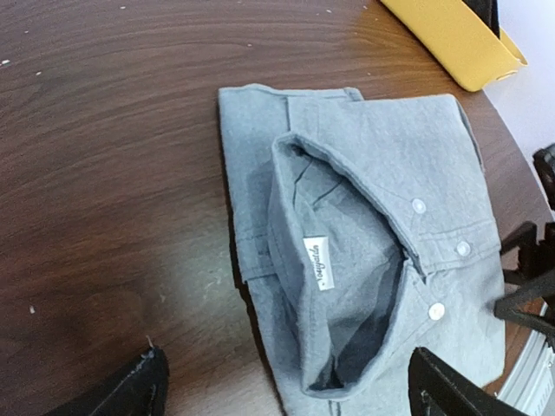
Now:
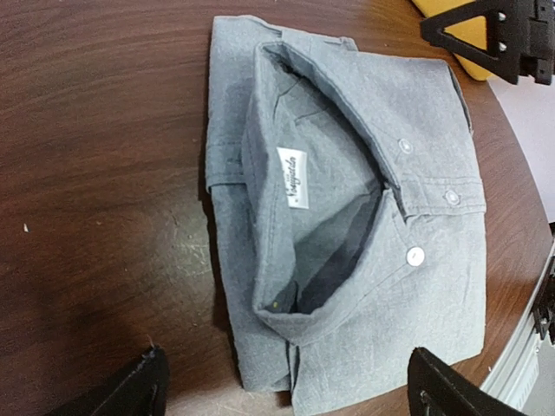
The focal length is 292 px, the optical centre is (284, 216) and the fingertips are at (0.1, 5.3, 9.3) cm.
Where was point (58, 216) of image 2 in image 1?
[59, 298]
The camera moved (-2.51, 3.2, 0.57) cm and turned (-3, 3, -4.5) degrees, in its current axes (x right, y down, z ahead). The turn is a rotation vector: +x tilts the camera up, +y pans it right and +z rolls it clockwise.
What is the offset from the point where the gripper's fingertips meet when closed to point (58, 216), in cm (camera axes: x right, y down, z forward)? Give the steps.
Match in image 1: (59, 298)
Lens distortion: too large to triangulate
Estimated depth ~ 12.6 cm
Right of the camera ~ -12.3 cm
Down from the camera ~ 0.0 cm
Offset = (right, down, depth) - fingertips = (-12.3, 0.0, 12.6) - (0.1, 5.3, 9.3) = (-12.4, -5.3, 3.3) cm
Between the fingers? no
